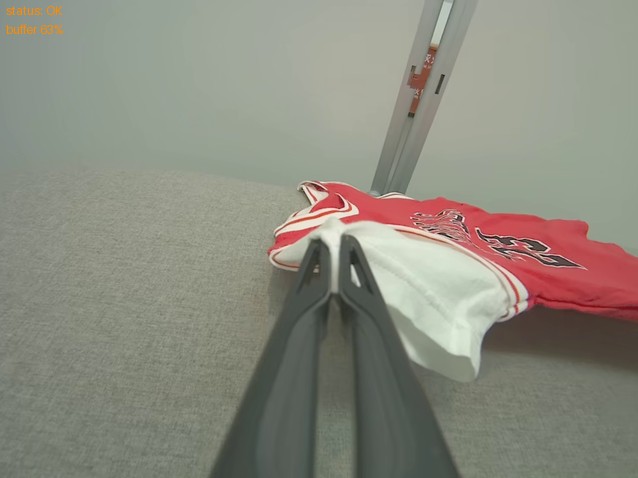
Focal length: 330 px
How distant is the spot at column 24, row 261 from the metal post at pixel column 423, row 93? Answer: My estimate is 24.8 in.
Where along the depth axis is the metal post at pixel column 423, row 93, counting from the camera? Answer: 23.8 in or so.
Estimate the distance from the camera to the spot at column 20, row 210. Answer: Around 10.4 in.
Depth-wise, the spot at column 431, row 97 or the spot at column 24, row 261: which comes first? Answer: It's the spot at column 24, row 261.
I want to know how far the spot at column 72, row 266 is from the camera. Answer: Around 8.7 in.
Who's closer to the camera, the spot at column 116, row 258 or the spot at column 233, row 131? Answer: The spot at column 116, row 258 is the nearer one.
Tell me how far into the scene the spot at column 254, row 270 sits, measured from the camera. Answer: Its depth is about 9.7 in.
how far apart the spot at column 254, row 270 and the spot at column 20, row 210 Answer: It comes to 8.2 in.
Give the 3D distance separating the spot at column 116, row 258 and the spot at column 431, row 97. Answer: Around 23.3 in.
